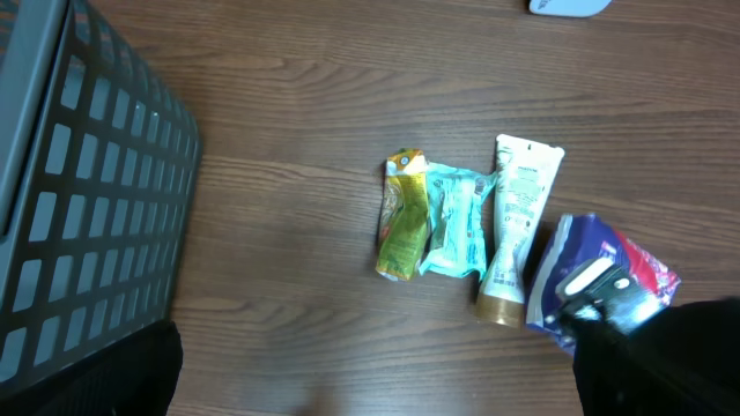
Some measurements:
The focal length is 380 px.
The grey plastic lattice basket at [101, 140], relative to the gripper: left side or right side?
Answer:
left
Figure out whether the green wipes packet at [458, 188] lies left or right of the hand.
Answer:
right
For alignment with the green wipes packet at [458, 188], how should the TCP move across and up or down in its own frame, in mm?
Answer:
93 right, then 86 down
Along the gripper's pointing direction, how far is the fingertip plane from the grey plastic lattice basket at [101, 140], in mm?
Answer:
153
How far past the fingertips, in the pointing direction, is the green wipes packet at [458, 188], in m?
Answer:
0.302
